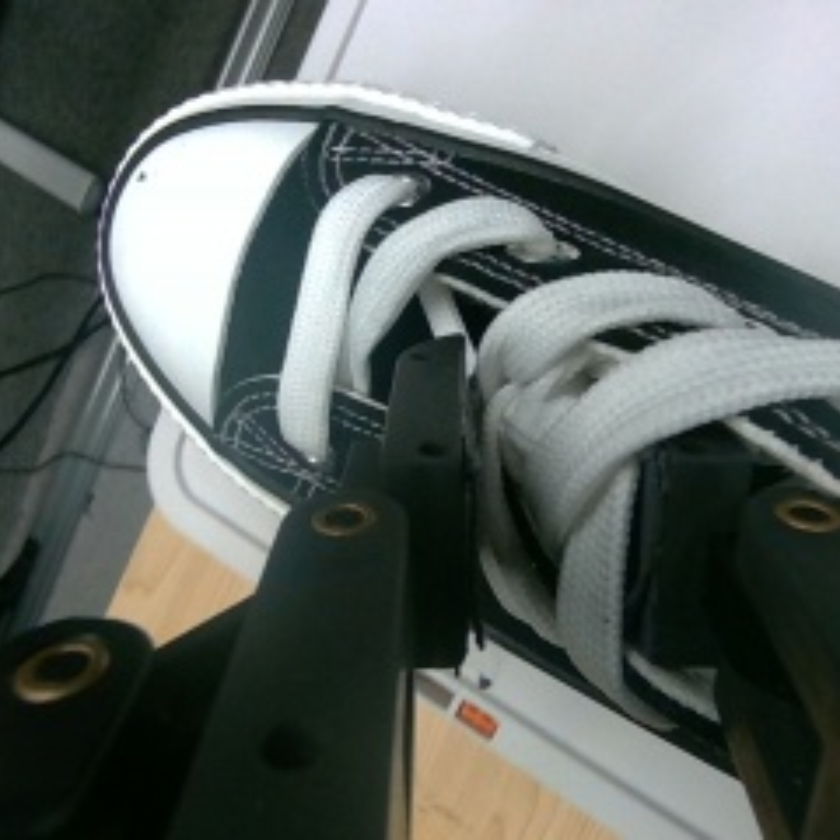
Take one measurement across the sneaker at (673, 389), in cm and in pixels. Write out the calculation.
Real size ≈ 6.1 cm
Endpoints: (559, 645), (738, 246)
Apparent size = sqrt((738 - 559)^2 + (645 - 246)^2) = 437 px
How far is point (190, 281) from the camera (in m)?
0.150
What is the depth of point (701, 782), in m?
0.159
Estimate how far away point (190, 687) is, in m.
0.069
